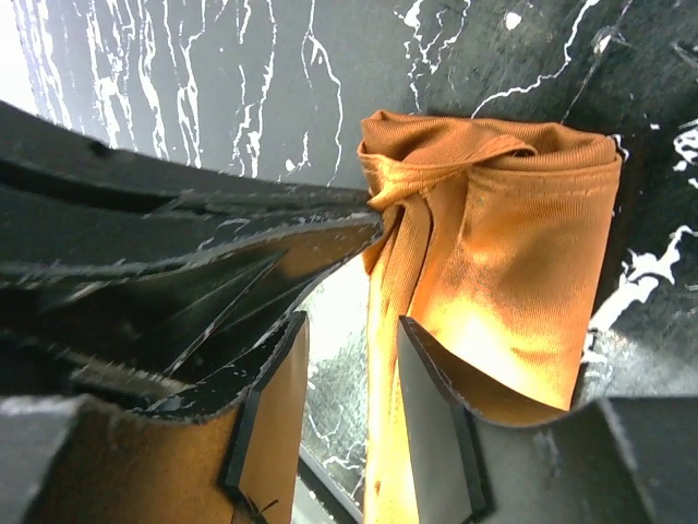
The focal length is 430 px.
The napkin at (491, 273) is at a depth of 5.5 inches.
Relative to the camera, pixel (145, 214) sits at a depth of 3.9 inches.
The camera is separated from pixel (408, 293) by 6.2 inches.
